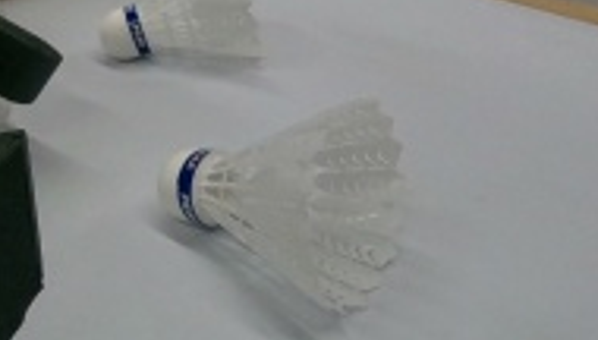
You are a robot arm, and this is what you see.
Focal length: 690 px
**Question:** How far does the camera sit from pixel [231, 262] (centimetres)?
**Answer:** About 22.6 cm.

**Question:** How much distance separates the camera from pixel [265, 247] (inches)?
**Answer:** About 7.9 in.

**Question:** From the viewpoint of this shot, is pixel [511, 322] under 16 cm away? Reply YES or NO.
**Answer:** NO.

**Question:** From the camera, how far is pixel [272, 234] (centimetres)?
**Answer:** About 19.6 cm.

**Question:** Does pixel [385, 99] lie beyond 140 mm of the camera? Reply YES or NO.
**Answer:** YES.

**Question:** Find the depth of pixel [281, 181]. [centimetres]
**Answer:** About 19.5 cm.

